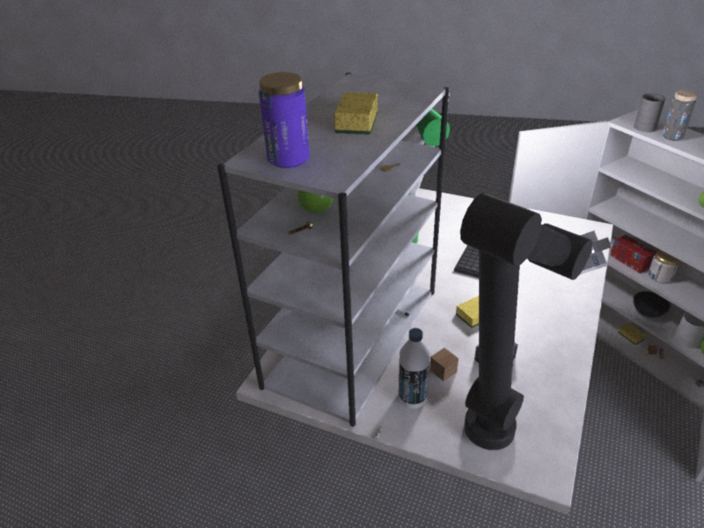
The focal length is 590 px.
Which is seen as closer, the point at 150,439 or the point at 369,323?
the point at 369,323

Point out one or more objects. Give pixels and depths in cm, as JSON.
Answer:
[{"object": "jar", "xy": [284, 119], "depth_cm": 97.5}, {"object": "cube", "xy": [443, 363], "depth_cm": 139.4}, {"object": "bottle", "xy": [414, 370], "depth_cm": 127.5}, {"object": "sponge", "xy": [355, 113], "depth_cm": 111.5}]

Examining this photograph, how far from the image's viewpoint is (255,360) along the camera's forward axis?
1346mm

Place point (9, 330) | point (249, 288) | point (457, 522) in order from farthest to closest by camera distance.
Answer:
point (9, 330)
point (457, 522)
point (249, 288)

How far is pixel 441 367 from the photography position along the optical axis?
1.395 m

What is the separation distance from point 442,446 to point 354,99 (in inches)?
29.52

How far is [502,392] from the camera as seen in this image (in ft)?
3.814

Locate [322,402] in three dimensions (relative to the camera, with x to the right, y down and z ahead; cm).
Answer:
(-6.8, 31.9, 135.9)

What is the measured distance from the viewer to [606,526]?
70.85 inches

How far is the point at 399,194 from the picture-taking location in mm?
1234

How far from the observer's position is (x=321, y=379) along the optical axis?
4.636 feet

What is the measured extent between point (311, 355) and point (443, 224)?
2.735ft

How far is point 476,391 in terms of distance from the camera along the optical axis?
1.221m

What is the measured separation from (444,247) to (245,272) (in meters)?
1.290

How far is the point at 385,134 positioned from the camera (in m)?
1.133

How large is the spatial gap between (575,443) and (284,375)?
67.2cm

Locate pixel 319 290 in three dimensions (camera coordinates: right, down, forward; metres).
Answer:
(-0.066, 0.055, 1.222)

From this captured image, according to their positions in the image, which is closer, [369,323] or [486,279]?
[486,279]
